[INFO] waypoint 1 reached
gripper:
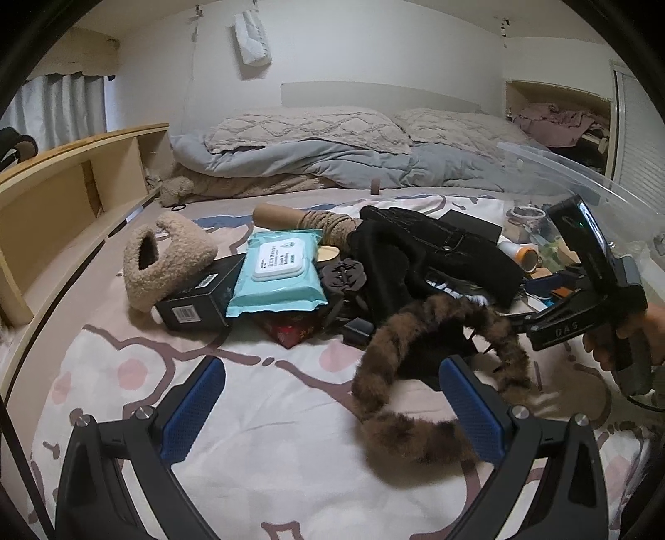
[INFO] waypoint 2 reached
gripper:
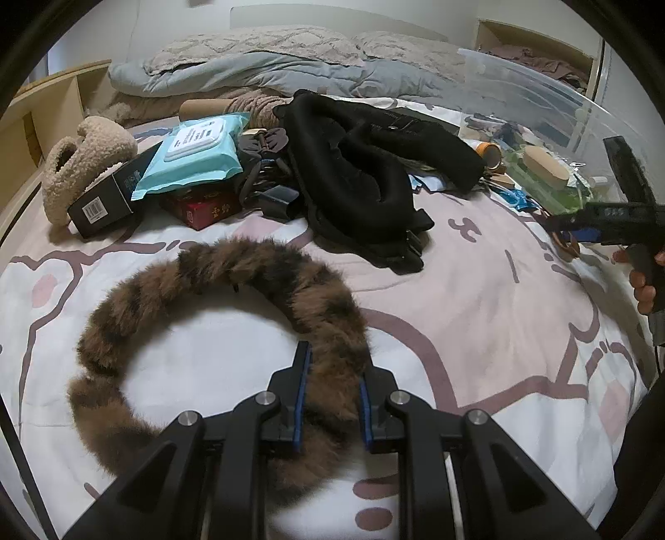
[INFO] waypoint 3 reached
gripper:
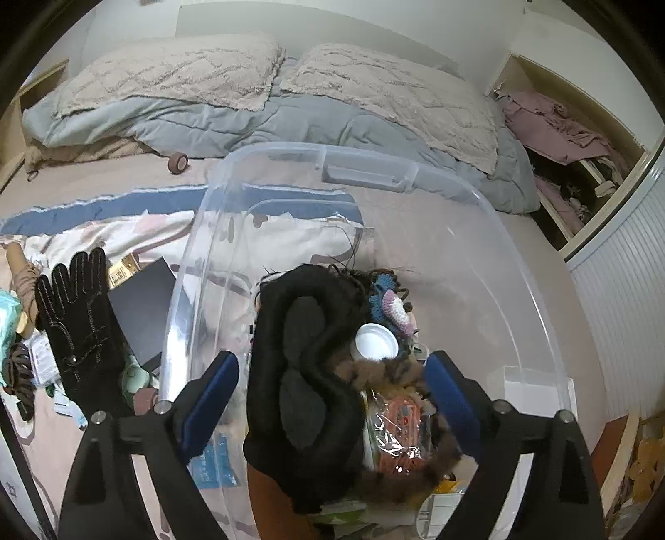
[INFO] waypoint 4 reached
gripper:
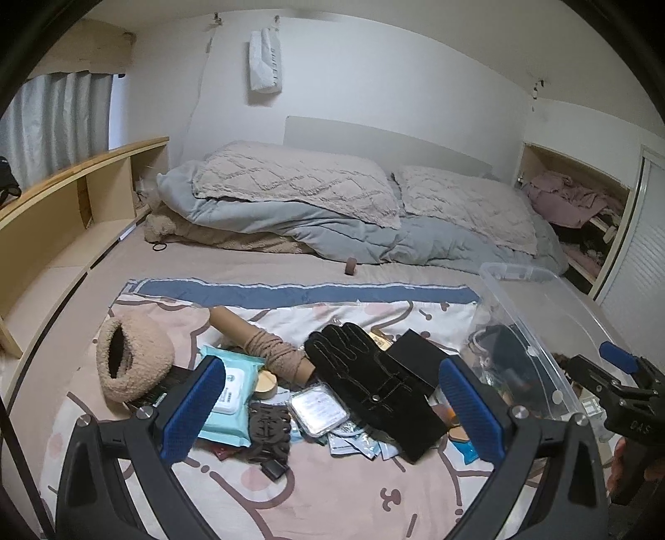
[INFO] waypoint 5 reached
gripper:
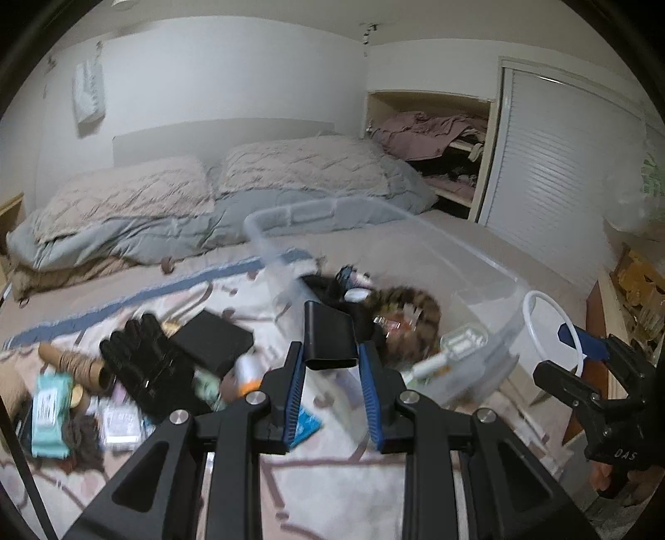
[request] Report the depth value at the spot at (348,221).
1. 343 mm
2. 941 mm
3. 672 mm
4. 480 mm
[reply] 4
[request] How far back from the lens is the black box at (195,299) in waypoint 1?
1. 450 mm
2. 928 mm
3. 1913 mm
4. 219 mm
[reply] 4
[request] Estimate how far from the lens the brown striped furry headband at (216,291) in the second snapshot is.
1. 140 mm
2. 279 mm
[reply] 1
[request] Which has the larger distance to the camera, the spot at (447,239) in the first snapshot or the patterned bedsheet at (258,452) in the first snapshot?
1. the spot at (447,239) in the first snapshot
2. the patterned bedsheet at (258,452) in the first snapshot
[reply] 1
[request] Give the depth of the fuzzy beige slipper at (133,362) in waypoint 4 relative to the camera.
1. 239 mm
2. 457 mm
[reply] 1
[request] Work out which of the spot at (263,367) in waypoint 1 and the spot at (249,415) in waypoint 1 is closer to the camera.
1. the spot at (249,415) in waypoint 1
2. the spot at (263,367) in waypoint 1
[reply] 1
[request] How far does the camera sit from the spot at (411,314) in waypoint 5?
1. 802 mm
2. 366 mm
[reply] 2
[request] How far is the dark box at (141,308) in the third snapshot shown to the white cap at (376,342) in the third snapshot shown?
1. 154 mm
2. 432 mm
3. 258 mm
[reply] 3
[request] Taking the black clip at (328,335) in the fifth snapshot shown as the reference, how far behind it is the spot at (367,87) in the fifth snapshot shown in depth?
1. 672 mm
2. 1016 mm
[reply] 2
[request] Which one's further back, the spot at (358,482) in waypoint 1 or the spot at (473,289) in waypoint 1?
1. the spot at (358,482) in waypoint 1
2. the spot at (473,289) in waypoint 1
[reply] 2
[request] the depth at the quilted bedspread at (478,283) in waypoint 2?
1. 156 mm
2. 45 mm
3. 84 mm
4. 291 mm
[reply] 1
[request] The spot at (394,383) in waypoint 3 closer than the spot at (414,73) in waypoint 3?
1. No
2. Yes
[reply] 2
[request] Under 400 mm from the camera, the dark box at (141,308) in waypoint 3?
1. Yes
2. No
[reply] 1
